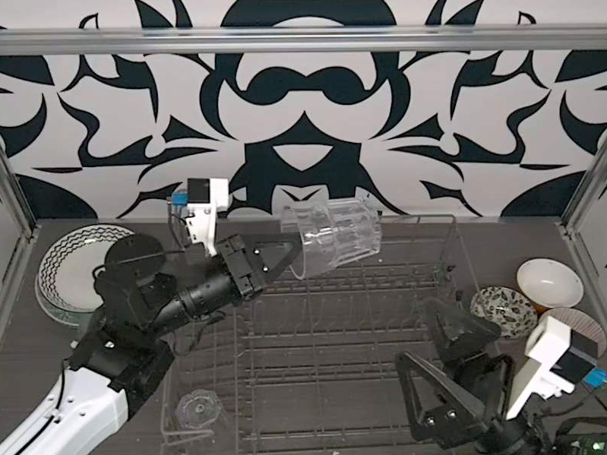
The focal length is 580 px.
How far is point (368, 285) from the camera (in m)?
1.057
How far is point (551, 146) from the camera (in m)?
1.144
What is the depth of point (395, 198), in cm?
124.5
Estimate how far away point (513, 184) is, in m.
1.212
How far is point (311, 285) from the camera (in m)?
1.047
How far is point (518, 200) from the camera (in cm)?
123.5
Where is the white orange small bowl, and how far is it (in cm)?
(542, 279), 109.0 cm
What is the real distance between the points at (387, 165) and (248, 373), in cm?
52.2
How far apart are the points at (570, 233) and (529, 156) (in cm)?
23.5
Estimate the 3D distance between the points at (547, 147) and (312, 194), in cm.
47.7
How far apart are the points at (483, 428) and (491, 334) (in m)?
0.118
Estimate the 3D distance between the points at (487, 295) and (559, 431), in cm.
54.7
